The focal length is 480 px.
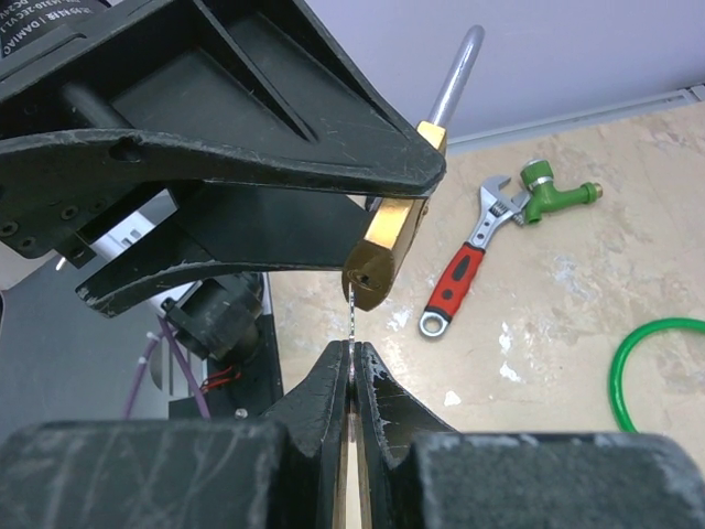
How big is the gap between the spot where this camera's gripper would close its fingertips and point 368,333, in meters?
0.419

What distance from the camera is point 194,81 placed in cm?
13.0

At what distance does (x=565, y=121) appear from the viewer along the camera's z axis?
73.0 cm

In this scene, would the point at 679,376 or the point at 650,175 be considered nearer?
the point at 679,376

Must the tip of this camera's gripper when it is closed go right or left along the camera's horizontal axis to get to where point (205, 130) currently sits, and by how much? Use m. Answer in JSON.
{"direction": "left", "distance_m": 0.038}

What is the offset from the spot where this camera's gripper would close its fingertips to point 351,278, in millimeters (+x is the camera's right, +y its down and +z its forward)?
(0, -24, 9)

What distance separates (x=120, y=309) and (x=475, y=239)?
0.482 metres

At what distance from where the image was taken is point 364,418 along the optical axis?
0.275 ft

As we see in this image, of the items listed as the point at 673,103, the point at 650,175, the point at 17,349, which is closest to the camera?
the point at 17,349

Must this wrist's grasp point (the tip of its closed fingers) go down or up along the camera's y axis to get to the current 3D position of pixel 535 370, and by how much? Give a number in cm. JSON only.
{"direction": "down", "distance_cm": 8.9}

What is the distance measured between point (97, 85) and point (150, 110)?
0.013 meters

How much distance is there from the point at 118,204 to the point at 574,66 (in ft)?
2.314

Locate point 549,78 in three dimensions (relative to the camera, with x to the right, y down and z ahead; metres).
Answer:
(0.289, -0.272, 0.698)

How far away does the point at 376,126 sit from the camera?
13.3 centimetres

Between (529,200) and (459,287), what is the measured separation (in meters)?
0.160

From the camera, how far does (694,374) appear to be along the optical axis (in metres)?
0.502

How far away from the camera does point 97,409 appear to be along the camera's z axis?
1.774 feet

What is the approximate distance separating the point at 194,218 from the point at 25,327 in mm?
554

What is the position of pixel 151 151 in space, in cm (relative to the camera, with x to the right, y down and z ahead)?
(-4.8, -2.7, 11.6)

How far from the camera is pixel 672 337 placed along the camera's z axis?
523 millimetres

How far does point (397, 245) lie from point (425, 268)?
0.472 m

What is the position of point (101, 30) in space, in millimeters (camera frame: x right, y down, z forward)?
(-60, -56, 115)

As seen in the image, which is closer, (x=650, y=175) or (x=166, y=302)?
(x=166, y=302)

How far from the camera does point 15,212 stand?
11.8cm

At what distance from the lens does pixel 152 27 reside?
121 millimetres

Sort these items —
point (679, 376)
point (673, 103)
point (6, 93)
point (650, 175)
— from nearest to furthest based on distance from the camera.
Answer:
point (6, 93) → point (679, 376) → point (650, 175) → point (673, 103)
